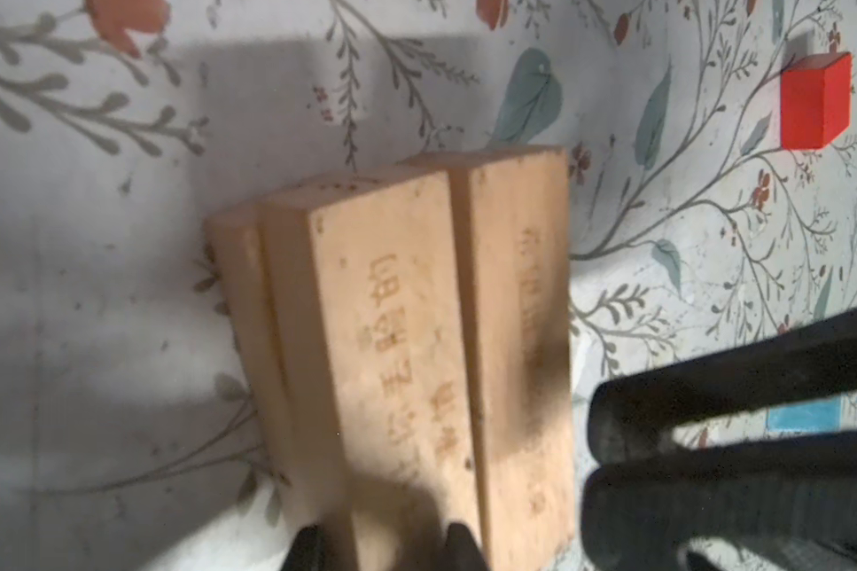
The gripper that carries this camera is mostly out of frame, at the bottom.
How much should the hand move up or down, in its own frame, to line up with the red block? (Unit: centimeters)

up by 3.1 cm

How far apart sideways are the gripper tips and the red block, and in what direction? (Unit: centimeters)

right by 16.9 cm

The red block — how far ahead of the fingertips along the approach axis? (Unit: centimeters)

16.3 cm

